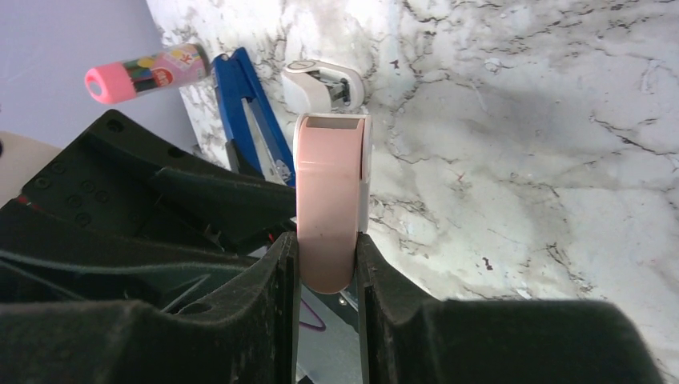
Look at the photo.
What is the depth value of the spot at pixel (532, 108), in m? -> Approximately 0.157 m.
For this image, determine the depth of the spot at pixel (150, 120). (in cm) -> It's 64.0 cm away.
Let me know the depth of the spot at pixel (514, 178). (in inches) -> It's roughly 7.1 in from the lens.
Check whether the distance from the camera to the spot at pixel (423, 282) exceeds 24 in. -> no
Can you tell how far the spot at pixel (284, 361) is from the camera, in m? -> The spot at pixel (284, 361) sits about 0.094 m away.
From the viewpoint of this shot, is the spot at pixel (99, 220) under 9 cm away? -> no
